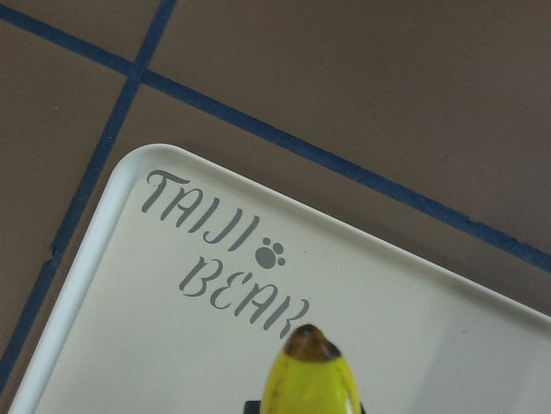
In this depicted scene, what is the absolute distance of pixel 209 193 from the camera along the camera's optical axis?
0.849 feet

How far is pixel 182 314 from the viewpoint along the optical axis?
258mm

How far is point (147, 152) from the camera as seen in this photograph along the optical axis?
25.5cm

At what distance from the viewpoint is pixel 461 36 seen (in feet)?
0.84

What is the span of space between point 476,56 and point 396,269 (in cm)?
14.5

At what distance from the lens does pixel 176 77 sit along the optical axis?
26.5 centimetres

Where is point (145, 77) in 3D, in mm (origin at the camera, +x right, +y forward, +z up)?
(-87, 266, 88)

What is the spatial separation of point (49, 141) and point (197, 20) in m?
0.13

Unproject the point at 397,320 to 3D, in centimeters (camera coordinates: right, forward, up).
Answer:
(7.6, 25.0, -6.9)

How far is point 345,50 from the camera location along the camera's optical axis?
0.850ft

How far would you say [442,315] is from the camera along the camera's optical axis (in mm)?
249

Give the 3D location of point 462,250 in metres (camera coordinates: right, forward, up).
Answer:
(0.118, 0.252, -0.026)

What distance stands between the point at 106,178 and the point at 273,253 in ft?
0.40

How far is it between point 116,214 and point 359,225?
157 mm

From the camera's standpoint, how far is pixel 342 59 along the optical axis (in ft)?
0.85

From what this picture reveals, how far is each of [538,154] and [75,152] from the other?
30.0cm

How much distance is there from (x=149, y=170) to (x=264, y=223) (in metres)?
0.08

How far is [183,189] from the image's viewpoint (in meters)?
0.26
